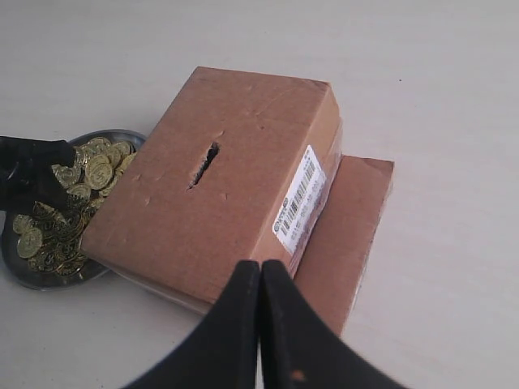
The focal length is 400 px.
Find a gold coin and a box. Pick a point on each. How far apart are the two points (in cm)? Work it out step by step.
Gold coin: pixel (31, 239), depth ≈ 44.1 cm
Box: pixel (225, 185), depth ≈ 29.0 cm
Offset in the image plane ≈ 23.3 cm
Depth offset = 44.1 - 29.0 = 15.1 cm
Straight-line distance = sqrt(offset in the image plane^2 + depth offset^2) = sqrt(23.3^2 + 15.1^2) = 27.8 cm
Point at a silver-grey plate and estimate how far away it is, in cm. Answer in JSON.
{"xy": [40, 281], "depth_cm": 40.5}
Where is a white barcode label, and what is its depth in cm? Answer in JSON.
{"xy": [302, 198], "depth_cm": 30.4}
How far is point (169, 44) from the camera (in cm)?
59.3
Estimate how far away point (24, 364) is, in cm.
37.1
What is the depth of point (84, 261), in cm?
41.1
